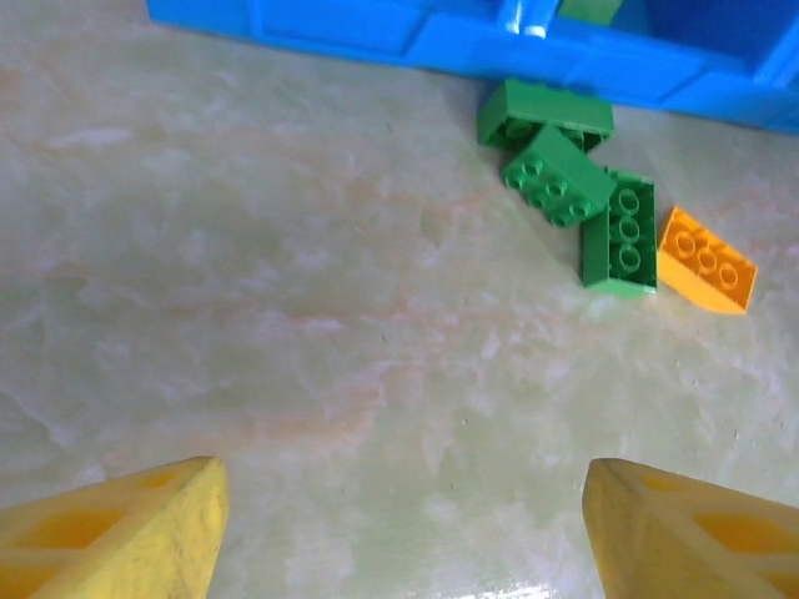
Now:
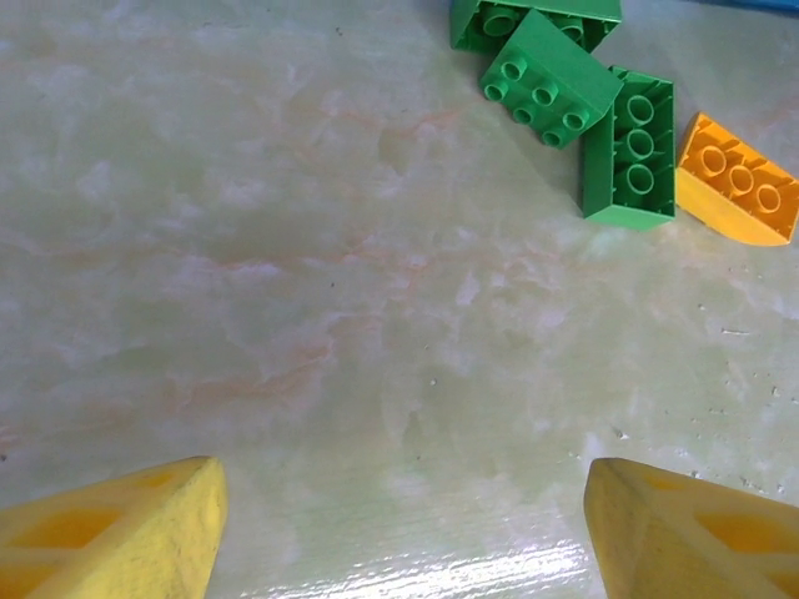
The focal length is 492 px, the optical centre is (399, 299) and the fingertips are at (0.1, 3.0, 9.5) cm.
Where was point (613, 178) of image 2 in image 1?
[609, 257]
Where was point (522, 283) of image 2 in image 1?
[534, 340]
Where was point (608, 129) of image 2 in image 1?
[605, 216]
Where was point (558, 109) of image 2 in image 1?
[566, 200]
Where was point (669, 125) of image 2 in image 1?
[651, 214]
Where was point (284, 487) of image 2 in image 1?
[341, 510]
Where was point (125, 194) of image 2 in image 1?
[217, 258]
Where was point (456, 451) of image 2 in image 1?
[482, 481]
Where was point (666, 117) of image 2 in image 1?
[648, 208]
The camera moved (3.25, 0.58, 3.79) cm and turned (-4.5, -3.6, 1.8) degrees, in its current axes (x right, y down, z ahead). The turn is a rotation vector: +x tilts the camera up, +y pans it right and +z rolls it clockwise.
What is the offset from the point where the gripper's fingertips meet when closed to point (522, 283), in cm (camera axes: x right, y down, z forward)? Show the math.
In image 1: (534, 340)
Lens distortion: small
Without the rotation = (534, 340) rotated by (4.5, 3.6, -1.8) degrees = (568, 297)
Disparity in x = 568 - 522 = 46 px
Pixels from centre = 568 - 399 = 169 px
Depth = (focal length * move right - pixels from centre * move ahead) / disparity = (492 * 3.25 - 169 * 3.79) / 46 = (1599 - 640.51) / 46 = 958.49 / 46 = 20.8 cm
Right of the camera = (x - centre x) * depth / focal length = (522 - 399) * 20.8 / 492 = 5.2 cm
Down from the camera = (y - centre y) * depth / focal length = (283 - 299) * 20.8 / 492 = -0.7 cm
From the fingertips = (right, down, depth) - fingertips = (5.2, -0.7, 20.8) - (0.1, 3.0, 9.5) = (5.1, -3.7, 11.3) cm
Between the fingers? no
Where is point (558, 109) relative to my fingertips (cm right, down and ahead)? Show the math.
In image 1: (566, 200)
Lens distortion: small
Without the rotation = (566, 200) rotated by (4.5, 3.6, -1.8) degrees = (601, 150)
Disparity in x = 601 - 558 = 43 px
Pixels from centre = 601 - 399 = 202 px
Depth = (focal length * move right - pixels from centre * move ahead) / disparity = (492 * 3.25 - 202 * 3.79) / 43 = (1599 - 765.58) / 43 = 833.42 / 43 = 19.4 cm
Right of the camera = (x - centre x) * depth / focal length = (558 - 399) * 19.4 / 492 = 6.3 cm
Down from the camera = (y - centre y) * depth / focal length = (109 - 299) * 19.4 / 492 = -7.5 cm
From the fingertips = (right, down, depth) - fingertips = (6.3, -7.5, 19.4) - (0.1, 3.0, 9.5) = (6.2, -10.5, 9.9) cm
Between the fingers? no
